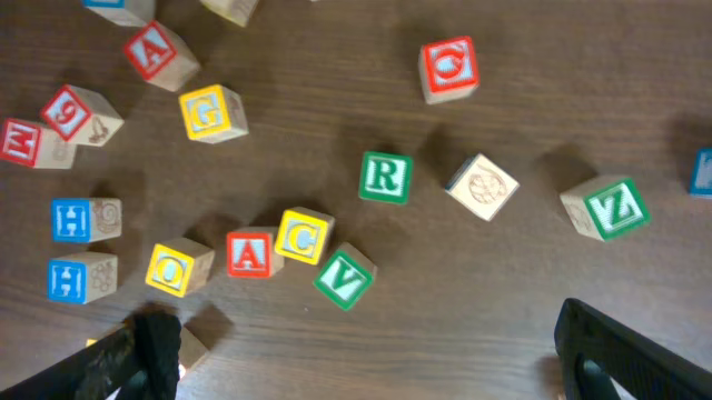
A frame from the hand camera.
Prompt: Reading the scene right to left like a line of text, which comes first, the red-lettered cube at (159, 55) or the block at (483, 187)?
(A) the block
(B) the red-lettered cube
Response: A

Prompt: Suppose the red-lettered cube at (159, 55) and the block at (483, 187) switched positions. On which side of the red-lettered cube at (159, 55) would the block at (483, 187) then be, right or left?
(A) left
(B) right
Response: A

